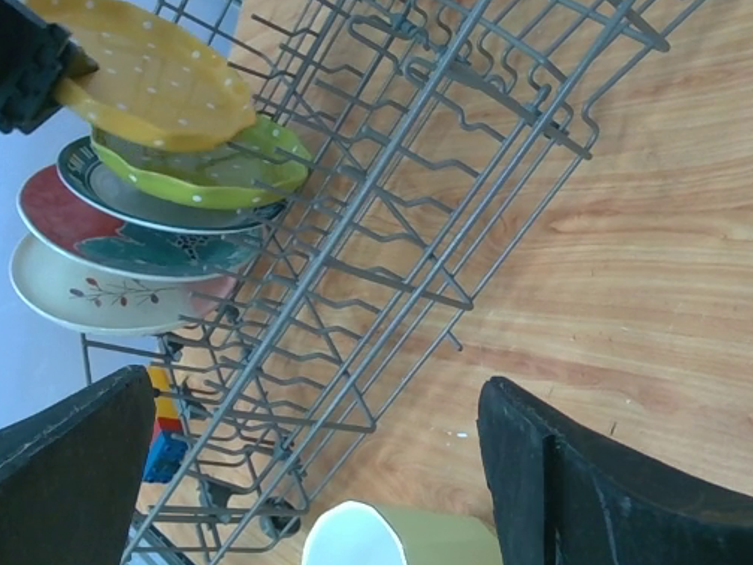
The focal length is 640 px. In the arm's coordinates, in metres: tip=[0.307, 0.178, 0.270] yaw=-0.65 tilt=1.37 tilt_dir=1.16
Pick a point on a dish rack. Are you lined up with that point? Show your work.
Dish rack: at (444, 59)
Where the gripper would land, going straight down: (727, 474)
Offset right in the image ≈ -0.025 m
Offset up in the image ≈ 0.172 m
Image right, in the arm's axes = (cos(yaw), sin(yaw)) = (cos(-0.65), sin(-0.65)) = (0.796, -0.605)
Image up, in the arm's axes = (-sin(yaw), cos(yaw)) = (0.605, 0.796)
Move = offset right × image right + offset up × image up = -0.025 × (0.796, -0.605) + 0.172 × (0.605, 0.796) = (0.084, 0.152) m
New position = tip + move = (0.307, 0.178) + (0.084, 0.152) = (0.391, 0.330) m
Length of the move = √(0.084² + 0.152²) = 0.174 m
Lined up (within 0.02 m)? 0.174 ≥ 0.02, so no
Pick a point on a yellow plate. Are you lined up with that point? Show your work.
Yellow plate: at (166, 99)
Where the gripper would land, going straight down: (727, 474)
Offset right in the image ≈ -0.268 m
Offset up in the image ≈ 0.288 m
Image right, in the arm's axes = (cos(yaw), sin(yaw)) = (cos(-0.65), sin(-0.65)) = (0.796, -0.605)
Image up, in the arm's axes = (-sin(yaw), cos(yaw)) = (0.605, 0.796)
Move = offset right × image right + offset up × image up = -0.268 × (0.796, -0.605) + 0.288 × (0.605, 0.796) = (-0.039, 0.391) m
New position = tip + move = (0.307, 0.178) + (-0.039, 0.391) = (0.268, 0.569) m
Length of the move = √((-0.039)² + 0.391²) = 0.393 m
Lined up (within 0.02 m)? 0.393 ≥ 0.02, so no
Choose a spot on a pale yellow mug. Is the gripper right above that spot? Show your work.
Pale yellow mug: at (383, 564)
Where the gripper would land, going straight down: (727, 474)
Offset right in the image ≈ -0.162 m
Offset up in the image ≈ -0.039 m
Image right, in the arm's axes = (cos(yaw), sin(yaw)) = (cos(-0.65), sin(-0.65)) = (0.796, -0.605)
Image up, in the arm's axes = (-sin(yaw), cos(yaw)) = (0.605, 0.796)
Move = offset right × image right + offset up × image up = -0.162 × (0.796, -0.605) + (-0.039) × (0.605, 0.796) = (-0.153, 0.067) m
New position = tip + move = (0.307, 0.178) + (-0.153, 0.067) = (0.154, 0.245) m
Length of the move = √((-0.153)² + 0.067²) = 0.167 m
Lined up (within 0.02 m)? 0.167 ≥ 0.02, so no
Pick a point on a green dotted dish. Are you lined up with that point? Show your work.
Green dotted dish: at (206, 178)
Where the gripper would land, going straight down: (727, 474)
Offset right in the image ≈ -0.283 m
Offset up in the image ≈ 0.245 m
Image right, in the arm's axes = (cos(yaw), sin(yaw)) = (cos(-0.65), sin(-0.65)) = (0.796, -0.605)
Image up, in the arm's axes = (-sin(yaw), cos(yaw)) = (0.605, 0.796)
Move = offset right × image right + offset up × image up = -0.283 × (0.796, -0.605) + 0.245 × (0.605, 0.796) = (-0.077, 0.366) m
New position = tip + move = (0.307, 0.178) + (-0.077, 0.366) = (0.230, 0.544) m
Length of the move = √((-0.077)² + 0.366²) = 0.374 m
Lined up (within 0.02 m)? 0.374 ≥ 0.02, so no
